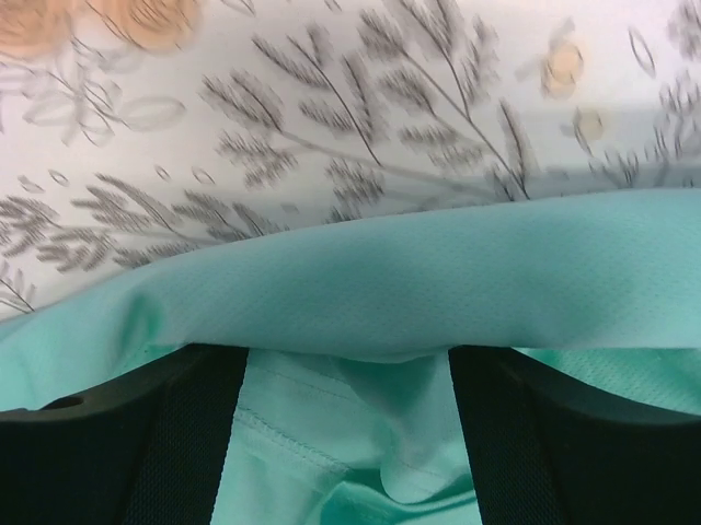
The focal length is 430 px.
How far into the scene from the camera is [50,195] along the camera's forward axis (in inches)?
5.53

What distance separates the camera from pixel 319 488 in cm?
16.6

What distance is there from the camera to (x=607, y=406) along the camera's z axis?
0.231ft

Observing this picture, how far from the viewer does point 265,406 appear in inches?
6.24

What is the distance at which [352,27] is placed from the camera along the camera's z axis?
12.1 cm

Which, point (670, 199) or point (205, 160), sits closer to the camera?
point (670, 199)

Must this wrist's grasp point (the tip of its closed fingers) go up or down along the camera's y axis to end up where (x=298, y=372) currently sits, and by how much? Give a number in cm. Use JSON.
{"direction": "down", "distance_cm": 1.8}

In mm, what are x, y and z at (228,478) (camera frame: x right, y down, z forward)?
(-49, 84, 169)

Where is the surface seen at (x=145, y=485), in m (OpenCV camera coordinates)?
(-0.036, 0.038, 0.075)

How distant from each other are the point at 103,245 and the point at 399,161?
104 millimetres

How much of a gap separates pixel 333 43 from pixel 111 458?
0.376ft

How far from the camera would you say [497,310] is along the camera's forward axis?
109 millimetres

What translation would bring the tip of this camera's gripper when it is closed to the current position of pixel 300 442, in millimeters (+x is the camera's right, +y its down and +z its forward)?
(-17, 46, 11)

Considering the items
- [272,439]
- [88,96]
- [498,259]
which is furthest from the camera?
[272,439]

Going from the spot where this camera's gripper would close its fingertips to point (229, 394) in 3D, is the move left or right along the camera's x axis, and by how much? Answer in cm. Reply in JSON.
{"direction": "left", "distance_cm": 3.4}

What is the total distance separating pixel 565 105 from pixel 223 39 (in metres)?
0.102

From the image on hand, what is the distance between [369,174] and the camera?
0.445 feet

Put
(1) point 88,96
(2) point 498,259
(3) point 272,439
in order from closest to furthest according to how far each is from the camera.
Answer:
(2) point 498,259
(1) point 88,96
(3) point 272,439

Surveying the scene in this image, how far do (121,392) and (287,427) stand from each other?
3.51 inches

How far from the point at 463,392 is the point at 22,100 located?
6.29 inches

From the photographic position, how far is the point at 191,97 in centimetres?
12.9

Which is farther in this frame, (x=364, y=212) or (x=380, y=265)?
(x=364, y=212)

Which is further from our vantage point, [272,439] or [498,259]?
[272,439]

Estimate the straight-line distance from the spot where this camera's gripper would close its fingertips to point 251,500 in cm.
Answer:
8.7

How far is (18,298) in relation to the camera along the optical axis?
154mm

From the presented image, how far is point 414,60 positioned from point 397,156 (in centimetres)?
2.8

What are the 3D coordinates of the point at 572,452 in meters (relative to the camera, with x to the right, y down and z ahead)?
(0.034, 0.028, 0.065)
